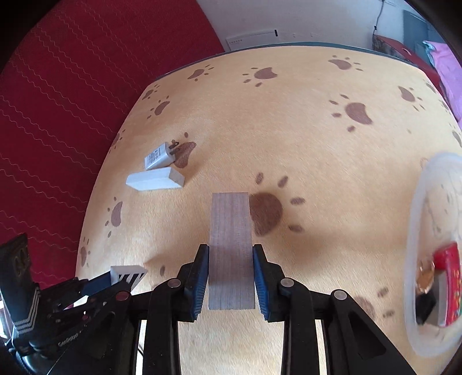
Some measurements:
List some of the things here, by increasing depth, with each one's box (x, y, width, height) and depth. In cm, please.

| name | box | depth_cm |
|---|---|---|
| white rectangular block | [110, 265, 38, 25] | 17.0 |
| white rectangular block | [126, 167, 59, 24] | 19.4 |
| white power adapter | [144, 142, 35, 28] | 22.3 |

